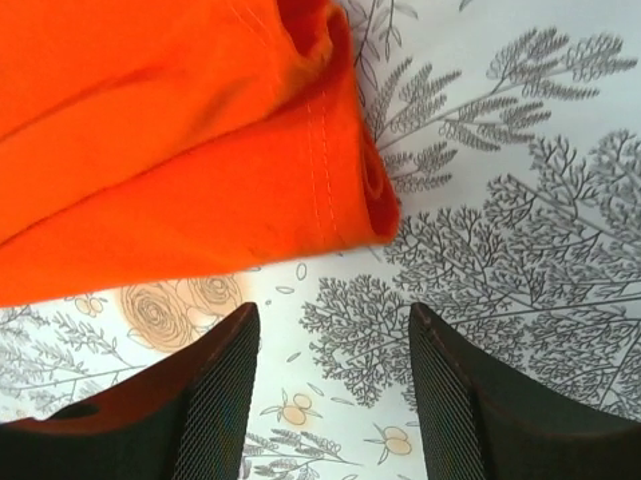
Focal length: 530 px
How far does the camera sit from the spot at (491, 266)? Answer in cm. 16.0
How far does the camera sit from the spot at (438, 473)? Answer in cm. 10.4
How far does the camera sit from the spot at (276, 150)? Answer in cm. 16.3
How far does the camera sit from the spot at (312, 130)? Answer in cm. 15.3
